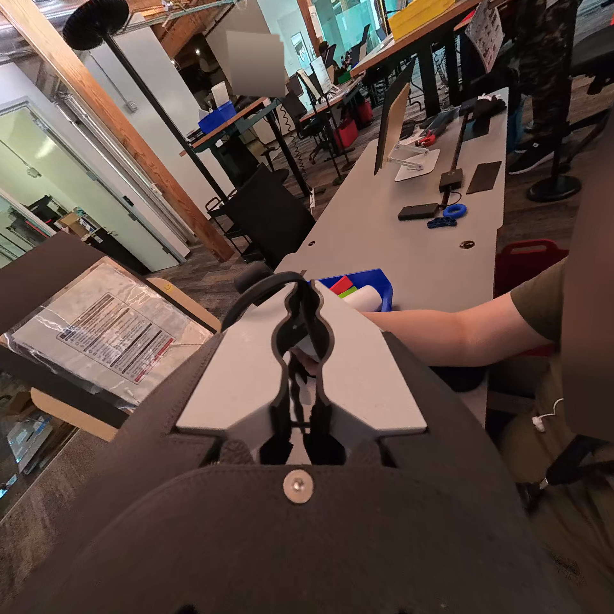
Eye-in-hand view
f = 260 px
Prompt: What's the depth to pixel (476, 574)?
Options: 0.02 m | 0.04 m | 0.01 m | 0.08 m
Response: 0.04 m

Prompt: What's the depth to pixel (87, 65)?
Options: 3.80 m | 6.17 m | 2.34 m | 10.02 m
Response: 3.80 m

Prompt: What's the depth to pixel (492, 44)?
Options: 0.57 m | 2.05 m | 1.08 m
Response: 2.05 m

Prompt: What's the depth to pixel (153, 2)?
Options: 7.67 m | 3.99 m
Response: 3.99 m

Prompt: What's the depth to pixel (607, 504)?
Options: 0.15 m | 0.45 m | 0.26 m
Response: 0.26 m

